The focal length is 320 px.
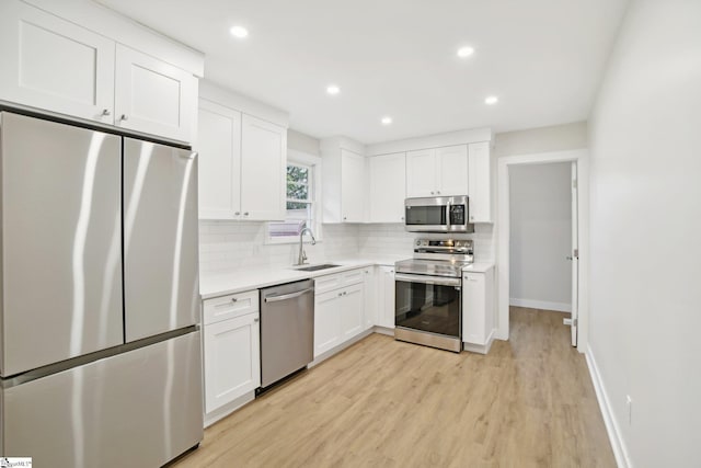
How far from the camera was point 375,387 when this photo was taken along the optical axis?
9.38 feet

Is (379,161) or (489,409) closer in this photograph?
(489,409)

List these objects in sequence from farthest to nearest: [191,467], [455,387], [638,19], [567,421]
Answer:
[455,387]
[567,421]
[191,467]
[638,19]

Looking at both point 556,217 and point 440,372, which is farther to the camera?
point 556,217

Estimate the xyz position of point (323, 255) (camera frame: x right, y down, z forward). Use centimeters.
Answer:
(-36, 29, 435)

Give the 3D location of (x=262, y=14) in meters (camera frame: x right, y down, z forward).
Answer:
(-0.50, -1.23, 1.82)

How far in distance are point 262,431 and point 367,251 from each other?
311cm

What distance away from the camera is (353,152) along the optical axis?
445cm

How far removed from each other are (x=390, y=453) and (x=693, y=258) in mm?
1837

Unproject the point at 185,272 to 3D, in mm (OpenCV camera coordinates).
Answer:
(-1018, 237, 2002)

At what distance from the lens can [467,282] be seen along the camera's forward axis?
3.65 m

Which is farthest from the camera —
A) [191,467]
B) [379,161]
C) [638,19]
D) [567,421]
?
[379,161]

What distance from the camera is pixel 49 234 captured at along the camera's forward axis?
1466 mm

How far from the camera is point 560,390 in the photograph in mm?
2773

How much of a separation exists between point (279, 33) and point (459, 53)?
119 cm

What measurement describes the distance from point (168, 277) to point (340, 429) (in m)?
1.53

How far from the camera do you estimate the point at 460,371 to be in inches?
125

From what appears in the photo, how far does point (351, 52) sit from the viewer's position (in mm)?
2203

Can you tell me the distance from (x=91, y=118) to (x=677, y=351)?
8.96 ft

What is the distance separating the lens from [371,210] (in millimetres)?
4668

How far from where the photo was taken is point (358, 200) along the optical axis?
14.9 feet

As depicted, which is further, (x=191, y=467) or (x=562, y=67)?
(x=562, y=67)

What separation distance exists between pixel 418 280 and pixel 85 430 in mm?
3126
